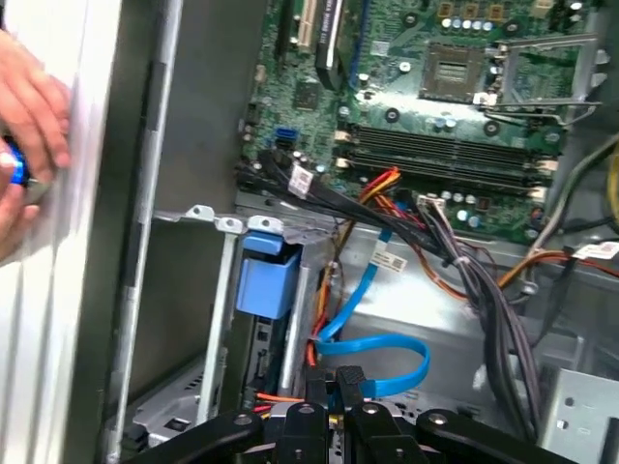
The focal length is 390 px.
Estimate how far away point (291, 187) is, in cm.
25.3
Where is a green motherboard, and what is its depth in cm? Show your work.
Position in the image: (402, 89)
Edge pixels: (257, 64), (568, 127)
Apparent span = √((568 − 257)² + (127 − 64)²) = 317 px
Actual span ≈ 24.9 cm
Distance = focal length × actual span ÷ apparent span = 390 × 24.9 ÷ 317 = 30.6 cm
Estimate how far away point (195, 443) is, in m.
0.10
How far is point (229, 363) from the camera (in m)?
0.20
